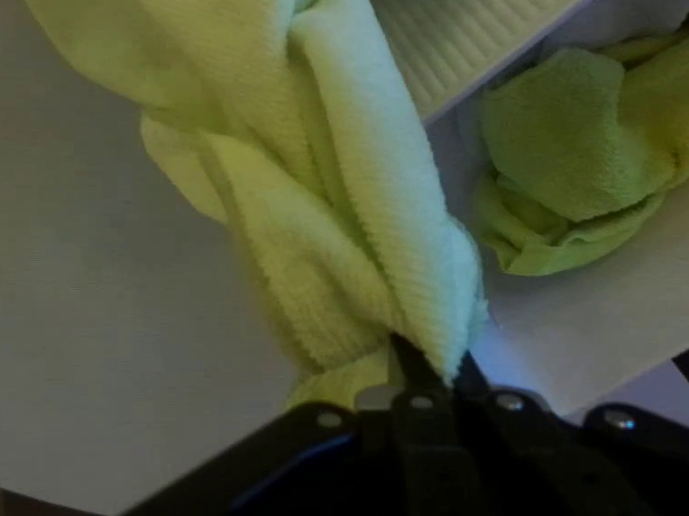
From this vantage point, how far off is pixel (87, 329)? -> 50.8 centimetres
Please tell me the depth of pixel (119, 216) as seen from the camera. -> 44.5 centimetres
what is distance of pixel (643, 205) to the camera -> 46.3 centimetres
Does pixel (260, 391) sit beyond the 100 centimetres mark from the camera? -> No
